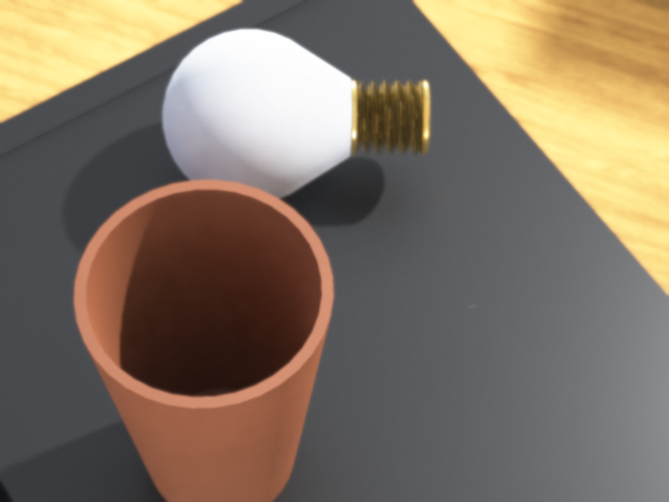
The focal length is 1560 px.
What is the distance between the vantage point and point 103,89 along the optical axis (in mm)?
563

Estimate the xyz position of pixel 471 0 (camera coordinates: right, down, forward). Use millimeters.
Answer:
(190, -348, 2170)

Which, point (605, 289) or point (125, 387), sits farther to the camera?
point (605, 289)

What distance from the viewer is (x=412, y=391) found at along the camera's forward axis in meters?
0.508

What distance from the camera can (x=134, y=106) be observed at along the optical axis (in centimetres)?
56.1

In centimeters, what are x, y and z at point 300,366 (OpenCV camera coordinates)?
(-0.8, 2.9, 39.1)

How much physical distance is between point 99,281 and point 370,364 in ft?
0.418

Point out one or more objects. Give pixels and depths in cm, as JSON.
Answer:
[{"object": "bulb", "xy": [280, 114], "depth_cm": 49.8}]

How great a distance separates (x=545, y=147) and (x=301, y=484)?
1600 millimetres

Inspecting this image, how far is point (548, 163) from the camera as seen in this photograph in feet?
1.813

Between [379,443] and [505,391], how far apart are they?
0.149 feet

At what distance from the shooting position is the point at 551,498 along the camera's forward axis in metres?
0.490

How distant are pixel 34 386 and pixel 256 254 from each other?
0.364ft

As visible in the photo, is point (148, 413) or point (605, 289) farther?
point (605, 289)

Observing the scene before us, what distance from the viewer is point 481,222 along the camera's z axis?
54.0 cm

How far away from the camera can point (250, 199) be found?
41.6 cm

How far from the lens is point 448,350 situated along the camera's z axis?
1.690ft
